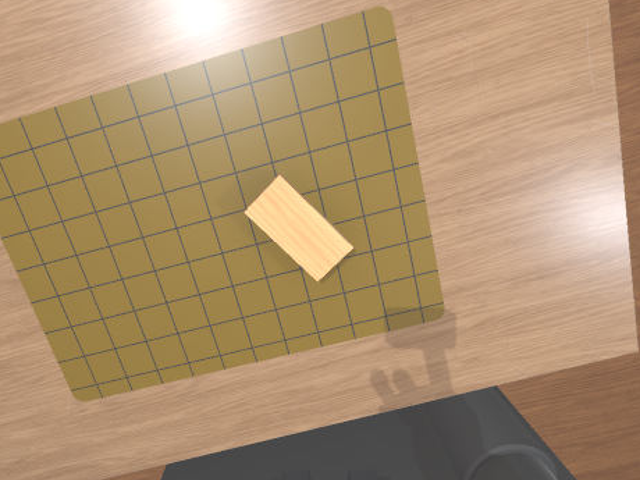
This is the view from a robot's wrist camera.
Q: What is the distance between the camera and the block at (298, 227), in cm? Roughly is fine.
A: 34
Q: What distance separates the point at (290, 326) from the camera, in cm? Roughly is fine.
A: 38
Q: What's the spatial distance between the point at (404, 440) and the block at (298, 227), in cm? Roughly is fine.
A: 61
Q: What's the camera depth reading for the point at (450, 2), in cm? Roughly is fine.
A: 33
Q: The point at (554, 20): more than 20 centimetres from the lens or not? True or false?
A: True.
